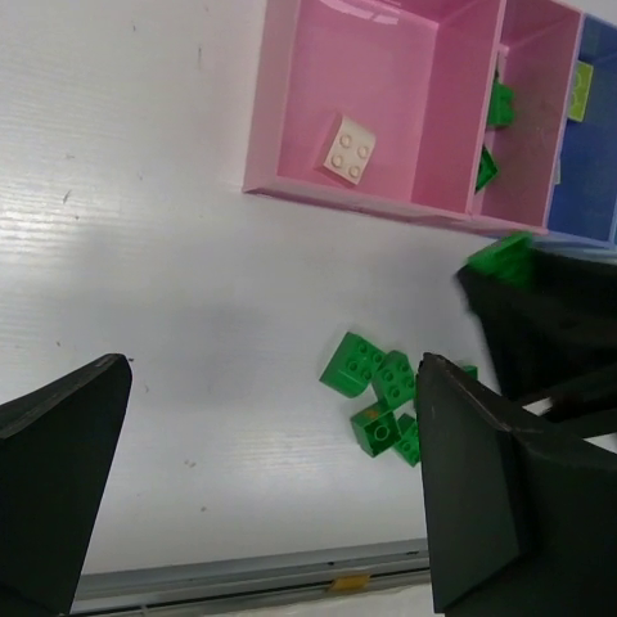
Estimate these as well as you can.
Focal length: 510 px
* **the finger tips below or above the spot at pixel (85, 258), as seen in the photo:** below
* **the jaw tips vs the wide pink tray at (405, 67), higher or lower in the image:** lower
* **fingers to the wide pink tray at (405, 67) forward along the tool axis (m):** 0.325
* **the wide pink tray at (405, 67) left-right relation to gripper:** right
